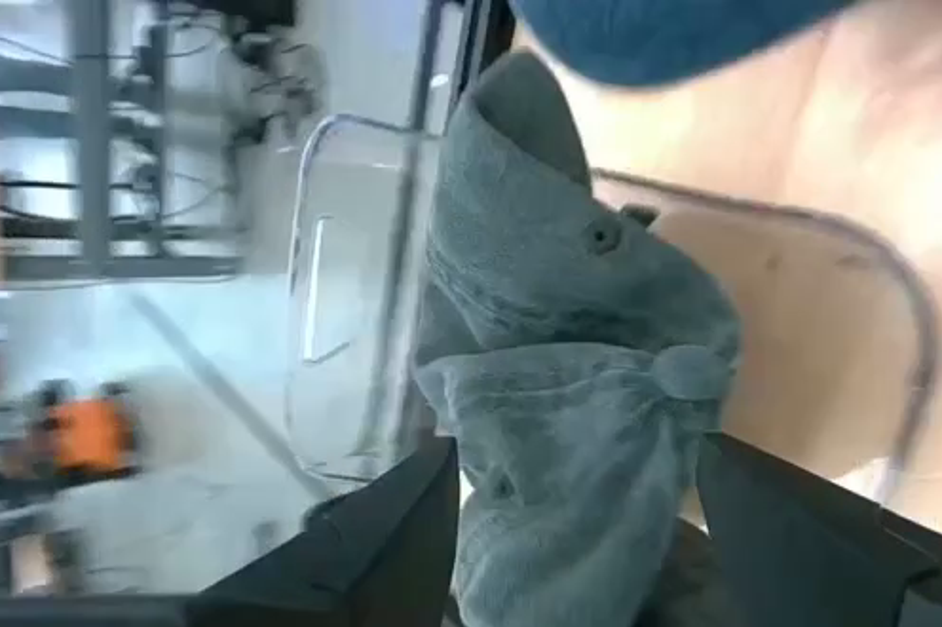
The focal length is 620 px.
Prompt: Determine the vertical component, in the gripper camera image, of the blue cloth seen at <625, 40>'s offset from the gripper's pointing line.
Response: 89 mm up

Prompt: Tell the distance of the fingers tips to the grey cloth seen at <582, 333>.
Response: 51 mm

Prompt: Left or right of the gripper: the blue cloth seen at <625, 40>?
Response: Right

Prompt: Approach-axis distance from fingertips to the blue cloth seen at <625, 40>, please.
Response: 185 mm

